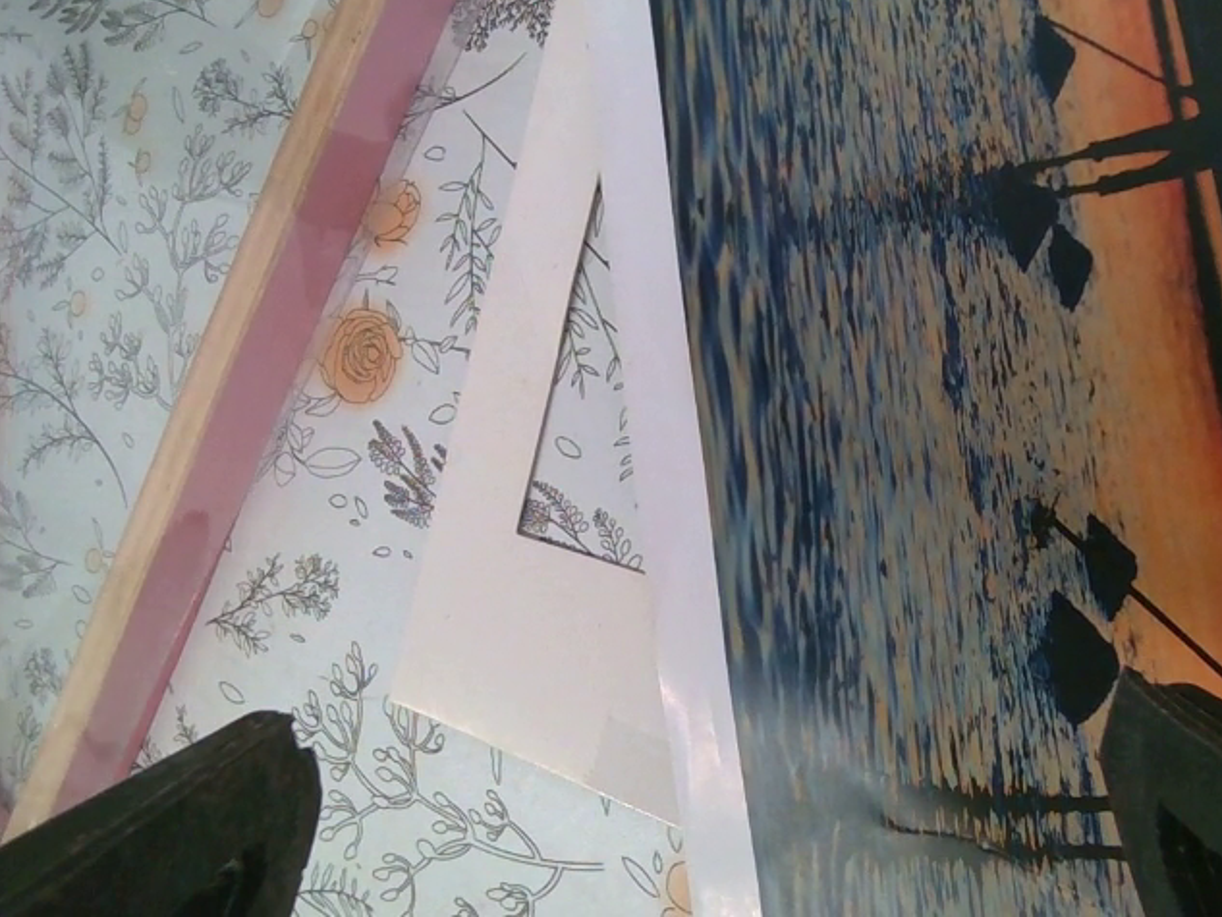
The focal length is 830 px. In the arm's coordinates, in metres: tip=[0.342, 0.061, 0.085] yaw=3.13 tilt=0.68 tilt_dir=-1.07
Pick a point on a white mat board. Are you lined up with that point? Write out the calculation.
White mat board: pixel (526, 628)
Going straight down, the gripper lands at: (854, 678)
Gap right in the picture ~ -0.078 m
Gap up in the picture ~ 0.008 m
Picture right, in the arm's axes = (cos(yaw), sin(yaw)) = (cos(3.13), sin(3.13)) = (-1.000, 0.012)
Picture up, in the arm's axes = (-sin(yaw), cos(yaw)) = (-0.012, -1.000)
Move = gap right * picture right + gap up * picture up = -0.078 * (-1.000, 0.012) + 0.008 * (-0.012, -1.000) = (0.078, -0.009) m
New position = tip + move = (0.342, 0.061) + (0.078, -0.009) = (0.420, 0.052) m
Length of the move = sqrt(0.078**2 + (-0.009)**2) = 0.079 m
Lined up (within 0.02 m)? 0.079 >= 0.02, so no
